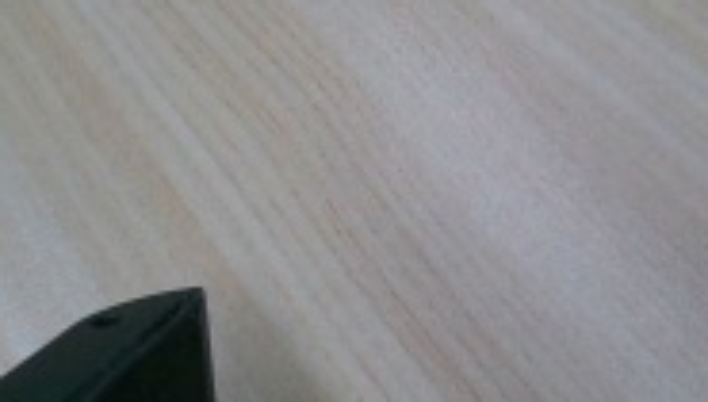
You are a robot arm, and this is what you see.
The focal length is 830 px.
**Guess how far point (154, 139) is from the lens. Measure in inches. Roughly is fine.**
About 5 inches

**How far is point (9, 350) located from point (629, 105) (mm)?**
About 90 millimetres

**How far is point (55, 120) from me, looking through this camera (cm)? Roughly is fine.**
About 13 centimetres

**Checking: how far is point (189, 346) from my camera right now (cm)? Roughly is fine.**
About 8 centimetres

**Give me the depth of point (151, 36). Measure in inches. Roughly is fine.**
About 6 inches

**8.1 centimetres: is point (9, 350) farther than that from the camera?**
Yes

